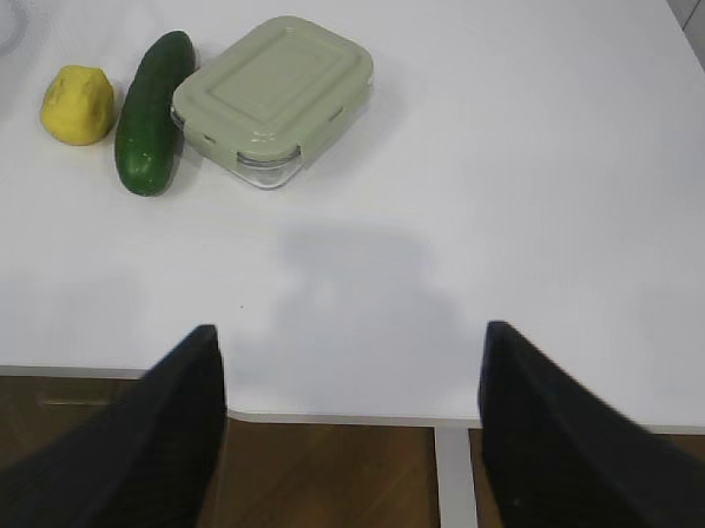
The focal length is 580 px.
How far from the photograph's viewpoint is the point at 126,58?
1.659 feet

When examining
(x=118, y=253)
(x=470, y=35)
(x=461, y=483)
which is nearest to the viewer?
(x=118, y=253)

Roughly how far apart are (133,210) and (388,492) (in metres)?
0.768

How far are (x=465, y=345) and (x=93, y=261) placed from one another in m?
0.252

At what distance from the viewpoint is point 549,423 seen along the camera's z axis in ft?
0.277

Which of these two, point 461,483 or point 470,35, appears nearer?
point 470,35

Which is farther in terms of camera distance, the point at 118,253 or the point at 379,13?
the point at 379,13

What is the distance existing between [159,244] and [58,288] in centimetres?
6.8

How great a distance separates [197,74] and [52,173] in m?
0.133

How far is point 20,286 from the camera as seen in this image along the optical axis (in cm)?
37.9

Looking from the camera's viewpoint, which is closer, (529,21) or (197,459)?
(197,459)

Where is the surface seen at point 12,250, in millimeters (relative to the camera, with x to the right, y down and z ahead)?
(-229, -9, 393)

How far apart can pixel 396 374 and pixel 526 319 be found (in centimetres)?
9.6

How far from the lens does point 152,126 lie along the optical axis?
0.408 meters

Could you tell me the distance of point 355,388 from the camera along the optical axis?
35.3cm

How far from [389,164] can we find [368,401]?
0.632 ft

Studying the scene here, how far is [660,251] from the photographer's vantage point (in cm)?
41.9

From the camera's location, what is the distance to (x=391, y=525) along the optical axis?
3.241 ft

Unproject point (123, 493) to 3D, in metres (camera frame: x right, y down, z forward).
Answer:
(-0.027, 0.027, 0.069)

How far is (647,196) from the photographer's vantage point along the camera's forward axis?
44.8cm

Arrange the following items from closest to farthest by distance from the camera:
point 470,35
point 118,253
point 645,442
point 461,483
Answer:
1. point 645,442
2. point 118,253
3. point 470,35
4. point 461,483

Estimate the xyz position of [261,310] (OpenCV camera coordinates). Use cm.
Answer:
(-5.9, 3.0, 37.8)

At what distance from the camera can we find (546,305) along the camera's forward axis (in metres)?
0.390
